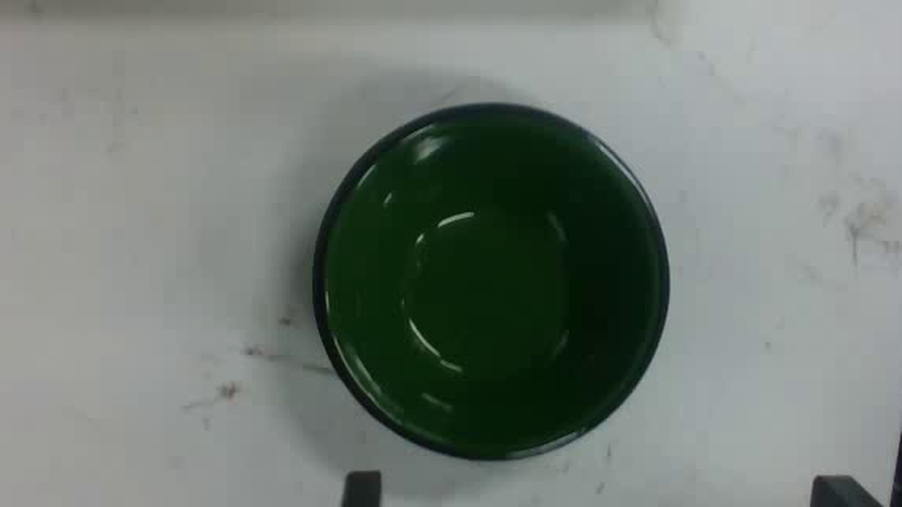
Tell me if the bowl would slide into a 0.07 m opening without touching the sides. no
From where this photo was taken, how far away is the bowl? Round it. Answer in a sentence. Relative to the camera, the bowl sits at a depth of 0.47 m.
